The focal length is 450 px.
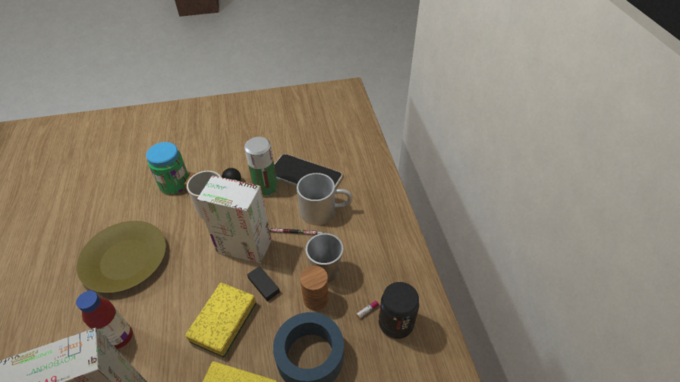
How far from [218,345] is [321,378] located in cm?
18.2

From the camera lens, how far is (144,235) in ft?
3.00

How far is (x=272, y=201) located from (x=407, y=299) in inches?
15.57

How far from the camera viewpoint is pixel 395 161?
217.8cm

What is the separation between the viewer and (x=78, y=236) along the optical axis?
92.7 cm

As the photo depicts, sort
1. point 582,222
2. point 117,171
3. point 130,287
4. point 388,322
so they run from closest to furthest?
point 582,222
point 388,322
point 130,287
point 117,171

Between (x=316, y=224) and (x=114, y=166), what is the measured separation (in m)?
0.51

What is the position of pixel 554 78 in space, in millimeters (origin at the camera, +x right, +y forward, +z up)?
(318, 672, 167)

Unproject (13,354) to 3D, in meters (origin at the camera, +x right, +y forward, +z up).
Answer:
(-0.552, 0.765, -0.276)

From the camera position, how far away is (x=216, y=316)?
2.549ft

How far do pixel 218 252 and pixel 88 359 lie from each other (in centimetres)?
36.2

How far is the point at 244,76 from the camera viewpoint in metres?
2.65

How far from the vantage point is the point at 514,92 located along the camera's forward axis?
78.7 cm

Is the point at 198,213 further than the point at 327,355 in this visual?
Yes

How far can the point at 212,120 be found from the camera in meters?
1.17

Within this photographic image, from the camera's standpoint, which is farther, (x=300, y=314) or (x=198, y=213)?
(x=198, y=213)

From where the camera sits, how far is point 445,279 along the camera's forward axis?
1.30 meters
